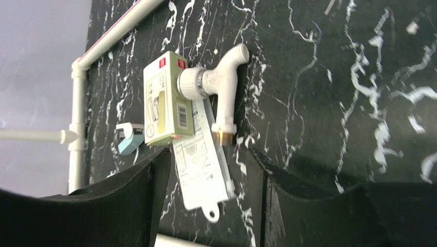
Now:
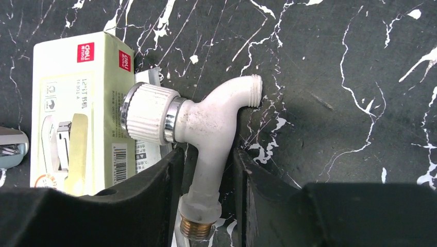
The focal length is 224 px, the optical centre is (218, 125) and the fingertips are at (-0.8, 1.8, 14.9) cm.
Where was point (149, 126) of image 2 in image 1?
[190, 86]
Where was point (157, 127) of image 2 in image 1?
[194, 87]
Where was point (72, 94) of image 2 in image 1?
[158, 83]
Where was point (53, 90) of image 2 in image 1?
[151, 85]
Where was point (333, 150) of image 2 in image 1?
[296, 71]
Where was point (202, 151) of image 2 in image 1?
[218, 92]
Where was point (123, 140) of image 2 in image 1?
[184, 102]
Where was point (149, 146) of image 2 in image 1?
[198, 106]
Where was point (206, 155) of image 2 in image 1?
[220, 92]
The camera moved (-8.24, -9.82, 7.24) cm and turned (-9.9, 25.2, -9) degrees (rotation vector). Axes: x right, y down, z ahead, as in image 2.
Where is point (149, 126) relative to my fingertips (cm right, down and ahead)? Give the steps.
In image 1: (190, 86)
Lens distortion: small
Without the rotation = (190, 86) rotated by (9.9, -25.2, 9) degrees = (84, 19)
Parallax in y = 19 - 126 = -107 px
Pixels from centre = 19 - 125 = -106 px
Depth = (focal length * move down - pixels from centre * move ahead) / parallax = (224 * (-9.82) - (-106) * 7.24) / (-107) = (-2199.68 - (-767.44)) / (-107) = -1432.24 / (-107) = 13.4 cm
Right of the camera = (x - centre x) * depth / focal length = (149 - 218) * 13.4 / 224 = -4.1 cm
Down from the camera = (y - centre y) * depth / focal length = (126 - 125) * 13.4 / 224 = 0.1 cm
From the fingertips = (right, down, depth) - fingertips = (-4.1, 0.1, 13.4) - (-0.8, 1.8, 14.9) = (-3.3, -1.7, -1.5) cm
Would closing now pinch that exact spot? no
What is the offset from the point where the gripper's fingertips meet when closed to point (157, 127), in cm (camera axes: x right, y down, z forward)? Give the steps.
In image 1: (194, 87)
Lens distortion: small
Without the rotation = (194, 87) rotated by (9.9, -25.2, 9) degrees = (89, 22)
Parallax in y = 22 - 127 = -105 px
Pixels from centre = 22 - 125 = -103 px
Depth = (focal length * move down - pixels from centre * move ahead) / parallax = (224 * (-9.82) - (-103) * 7.24) / (-105) = (-2199.68 - (-745.72)) / (-105) = -1453.96 / (-105) = 13.8 cm
Right of the camera = (x - centre x) * depth / focal length = (157 - 218) * 13.8 / 224 = -3.8 cm
Down from the camera = (y - centre y) * depth / focal length = (127 - 125) * 13.8 / 224 = 0.1 cm
From the fingertips = (right, down, depth) - fingertips = (-3.8, 0.1, 13.8) - (-0.8, 1.8, 14.9) = (-3.0, -1.7, -1.1) cm
Would closing now pinch that exact spot? no
